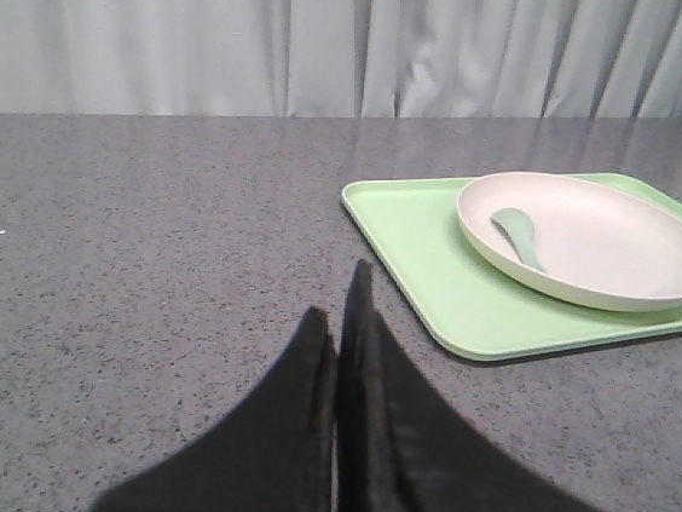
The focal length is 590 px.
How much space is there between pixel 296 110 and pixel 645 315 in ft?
1.675

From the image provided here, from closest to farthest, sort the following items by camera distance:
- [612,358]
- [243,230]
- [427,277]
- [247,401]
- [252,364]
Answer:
[247,401] → [252,364] → [612,358] → [427,277] → [243,230]

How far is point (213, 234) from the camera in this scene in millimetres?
512

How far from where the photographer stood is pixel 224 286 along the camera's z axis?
0.449 m

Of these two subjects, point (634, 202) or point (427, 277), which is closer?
point (427, 277)

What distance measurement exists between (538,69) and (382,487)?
92.6 centimetres

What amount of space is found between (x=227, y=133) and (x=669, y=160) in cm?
59.7

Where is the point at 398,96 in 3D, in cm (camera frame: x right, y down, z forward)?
(8.4, -23.4, 85.6)

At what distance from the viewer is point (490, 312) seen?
45.0 centimetres

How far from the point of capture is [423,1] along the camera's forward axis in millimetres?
788

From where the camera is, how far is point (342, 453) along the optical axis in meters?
0.103

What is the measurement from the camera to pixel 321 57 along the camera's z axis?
76.8 cm

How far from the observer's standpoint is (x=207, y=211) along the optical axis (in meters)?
0.547

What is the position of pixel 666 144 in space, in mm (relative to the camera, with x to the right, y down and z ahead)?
(481, -164, 867)

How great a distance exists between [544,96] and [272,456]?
96.6cm

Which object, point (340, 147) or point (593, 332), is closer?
point (593, 332)

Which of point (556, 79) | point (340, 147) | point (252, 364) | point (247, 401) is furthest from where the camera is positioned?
point (556, 79)

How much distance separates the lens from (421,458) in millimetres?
70

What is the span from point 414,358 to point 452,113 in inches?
22.68

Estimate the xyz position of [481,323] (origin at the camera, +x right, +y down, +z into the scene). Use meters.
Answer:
(0.103, 0.049, 0.437)

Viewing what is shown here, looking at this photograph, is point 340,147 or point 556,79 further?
point 556,79

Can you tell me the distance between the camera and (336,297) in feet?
1.481

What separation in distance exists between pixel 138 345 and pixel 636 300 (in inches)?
13.76
